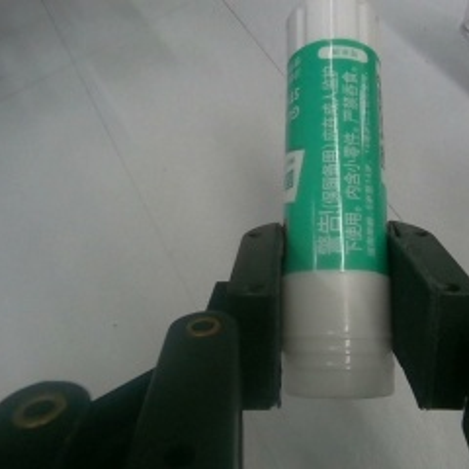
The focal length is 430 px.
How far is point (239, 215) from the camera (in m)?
0.188
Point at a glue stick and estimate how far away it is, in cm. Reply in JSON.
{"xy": [339, 364], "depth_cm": 7.6}
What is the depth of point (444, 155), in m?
0.185
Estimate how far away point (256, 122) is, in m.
0.207
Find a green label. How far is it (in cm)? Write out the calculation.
Pixel: (335, 192)
Opposite edges: (285, 157), (381, 155)
Apparent span = √((381 - 285)² + (157 - 155)²) = 96 px
Real span ≈ 1.9 cm
Depth = focal length · real span / apparent span = 430 · 1.9 / 96 = 8.5 cm
